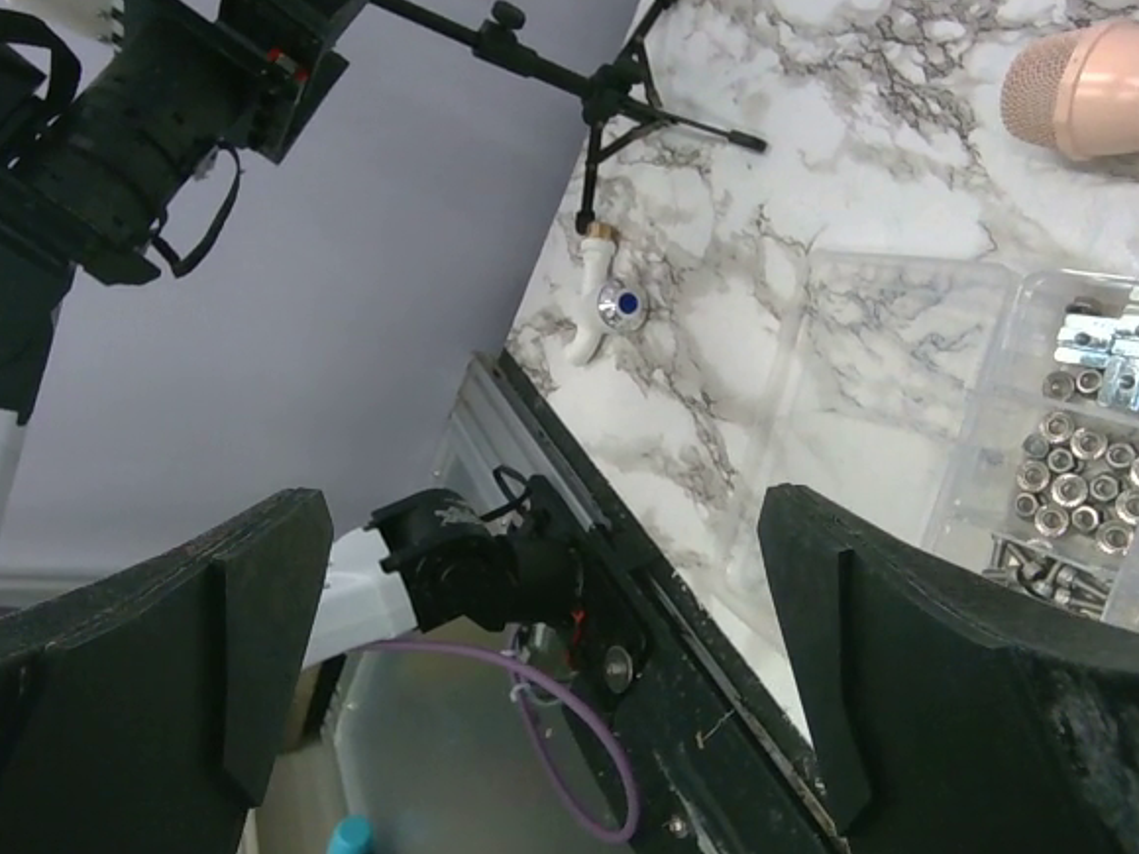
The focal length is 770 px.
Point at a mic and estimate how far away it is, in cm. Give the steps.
Pixel: (1108, 89)
Edges: (1098, 26), (1098, 156)
Apparent size = 156 - 26 = 130 px
Real size ≈ 4.5 cm
Distance = focal length * real size / apparent size = 770 * 4.5 / 130 = 26.7 cm
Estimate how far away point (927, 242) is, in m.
0.37
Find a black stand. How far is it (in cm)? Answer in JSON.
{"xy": [605, 99], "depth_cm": 53.1}
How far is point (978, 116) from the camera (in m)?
0.36
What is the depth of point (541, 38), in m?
0.66
